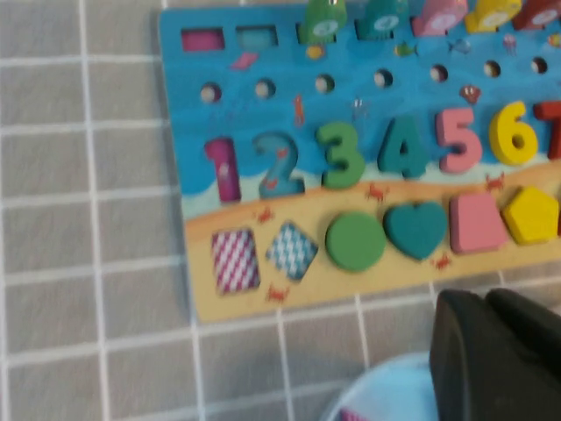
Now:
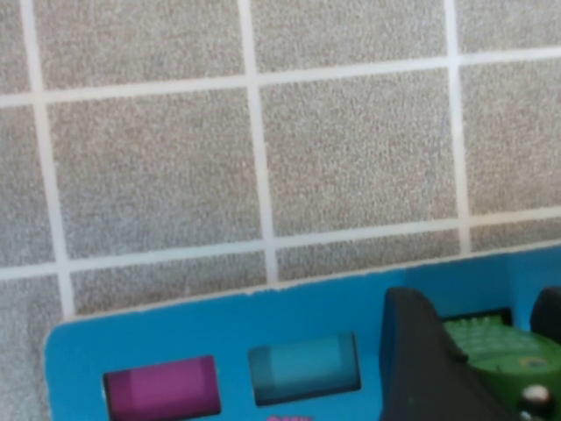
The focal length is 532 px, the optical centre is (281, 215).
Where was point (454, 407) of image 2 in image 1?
on the gripper
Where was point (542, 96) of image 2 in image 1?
out of view
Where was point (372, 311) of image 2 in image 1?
[280, 22]
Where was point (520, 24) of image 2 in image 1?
out of view
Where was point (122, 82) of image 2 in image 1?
out of view
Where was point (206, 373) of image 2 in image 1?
[216, 39]
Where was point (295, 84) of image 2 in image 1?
out of view
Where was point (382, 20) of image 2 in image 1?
out of view
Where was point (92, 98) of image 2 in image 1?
out of view
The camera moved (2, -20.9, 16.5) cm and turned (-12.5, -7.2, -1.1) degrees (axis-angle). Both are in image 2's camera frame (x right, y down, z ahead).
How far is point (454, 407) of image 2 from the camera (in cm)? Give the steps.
Match in image 1: it moves with the camera, so can't triangulate
Estimated depth: about 6.7 cm
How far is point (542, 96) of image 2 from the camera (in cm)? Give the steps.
Match in image 1: out of view, so can't triangulate
Estimated depth: about 13.3 cm
